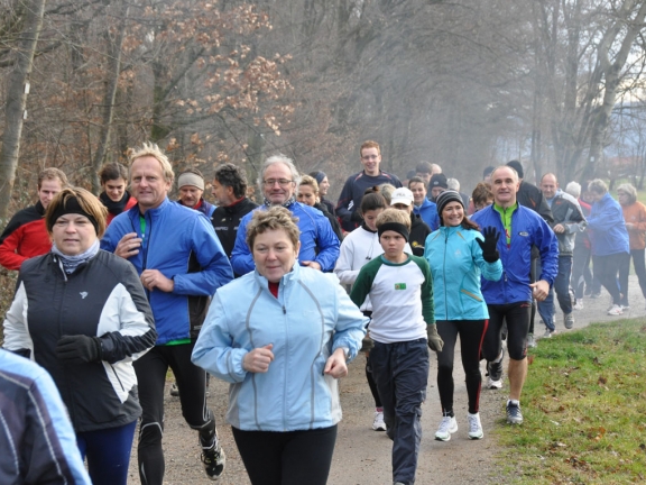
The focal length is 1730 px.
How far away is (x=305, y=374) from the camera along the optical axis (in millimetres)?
7954

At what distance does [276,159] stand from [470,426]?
9.62 ft

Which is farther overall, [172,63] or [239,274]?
[172,63]

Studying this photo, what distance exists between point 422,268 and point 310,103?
1229 inches

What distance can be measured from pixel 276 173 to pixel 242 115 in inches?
877

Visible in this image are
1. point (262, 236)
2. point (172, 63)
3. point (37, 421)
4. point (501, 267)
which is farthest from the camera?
point (172, 63)

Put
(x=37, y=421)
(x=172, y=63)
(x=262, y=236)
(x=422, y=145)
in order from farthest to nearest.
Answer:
(x=422, y=145) → (x=172, y=63) → (x=262, y=236) → (x=37, y=421)

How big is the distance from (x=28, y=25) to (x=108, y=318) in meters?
12.9

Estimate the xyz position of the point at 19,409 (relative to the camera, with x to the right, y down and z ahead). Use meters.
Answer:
(-0.74, 0.41, 4.22)

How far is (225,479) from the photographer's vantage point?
12.7m

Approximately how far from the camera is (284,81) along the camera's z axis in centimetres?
3429

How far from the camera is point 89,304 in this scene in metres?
8.10

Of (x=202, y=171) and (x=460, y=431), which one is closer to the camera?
(x=460, y=431)

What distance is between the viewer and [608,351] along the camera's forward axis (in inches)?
875

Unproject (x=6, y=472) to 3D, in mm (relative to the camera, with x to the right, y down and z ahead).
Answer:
(-765, 554, 4179)

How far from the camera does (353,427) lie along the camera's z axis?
1564cm

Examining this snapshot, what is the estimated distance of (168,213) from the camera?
35.0ft

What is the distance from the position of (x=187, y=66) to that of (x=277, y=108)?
5.38 m

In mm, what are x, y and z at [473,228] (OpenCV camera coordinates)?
(1272, -118, 14559)

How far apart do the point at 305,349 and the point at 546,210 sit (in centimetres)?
1303

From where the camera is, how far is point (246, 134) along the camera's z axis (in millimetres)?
38486

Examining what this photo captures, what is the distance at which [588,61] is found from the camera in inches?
2433

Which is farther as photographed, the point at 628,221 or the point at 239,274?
the point at 628,221
